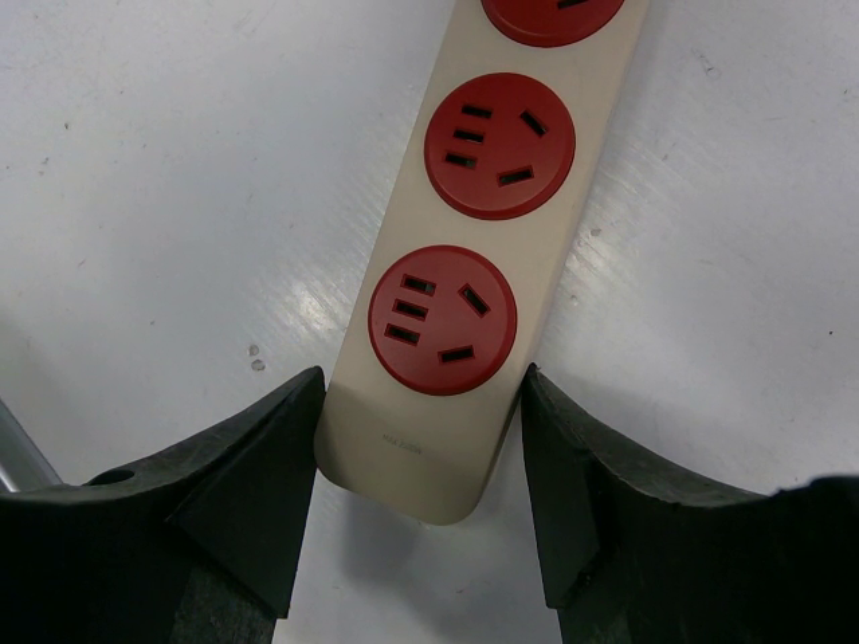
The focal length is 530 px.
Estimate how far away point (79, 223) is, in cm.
18.9
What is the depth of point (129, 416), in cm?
17.9
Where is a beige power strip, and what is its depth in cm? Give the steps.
Location: (407, 448)
Edge pixels: (386, 504), (539, 47)
Size in the image = sqrt((539 - 386)^2 + (504 - 47)^2) = 482 px
Physical size: about 11.7 cm
Distance = focal length * physical size / size in the image = 530 * 11.7 / 482 = 12.9 cm
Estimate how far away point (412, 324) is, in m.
0.127
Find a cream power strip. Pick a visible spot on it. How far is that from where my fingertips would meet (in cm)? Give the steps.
Where the fingertips would meet: pixel (421, 385), depth: about 14.9 cm
Cream power strip: pixel (502, 154), depth: about 12.5 cm
Forward = object depth - fingertip depth = 12.5 - 14.9 = -2.4 cm
Right of the fingertips: about 2.0 cm
Down from the fingertips: about -5.7 cm
Total distance = sqrt(forward^2 + right^2 + down^2) = sqrt((-2.4)^2 + 2.0^2 + (-5.7)^2) = 6.5 cm
